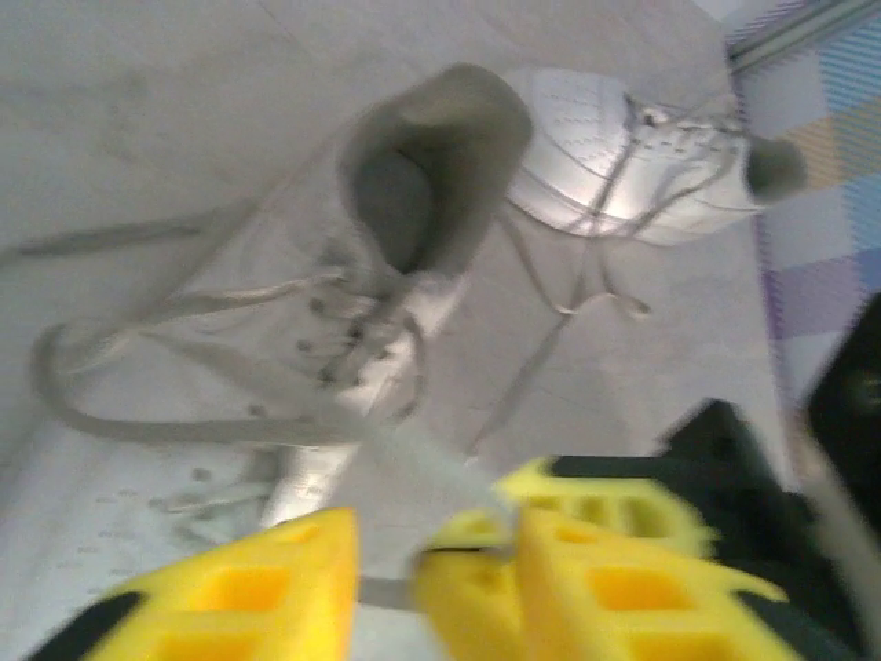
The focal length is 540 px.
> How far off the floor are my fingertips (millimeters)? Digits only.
172
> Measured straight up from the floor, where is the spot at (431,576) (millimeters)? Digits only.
154
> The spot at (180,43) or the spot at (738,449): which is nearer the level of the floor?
spot at (180,43)
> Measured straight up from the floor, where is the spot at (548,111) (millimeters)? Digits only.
51
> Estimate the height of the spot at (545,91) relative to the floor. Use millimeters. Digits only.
52
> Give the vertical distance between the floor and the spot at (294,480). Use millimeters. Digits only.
79
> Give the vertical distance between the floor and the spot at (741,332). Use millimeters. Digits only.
0
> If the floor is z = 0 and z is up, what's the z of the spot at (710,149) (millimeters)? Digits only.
90
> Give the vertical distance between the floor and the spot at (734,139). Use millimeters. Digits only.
102
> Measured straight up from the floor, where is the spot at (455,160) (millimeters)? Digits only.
75
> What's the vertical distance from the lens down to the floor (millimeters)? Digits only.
250
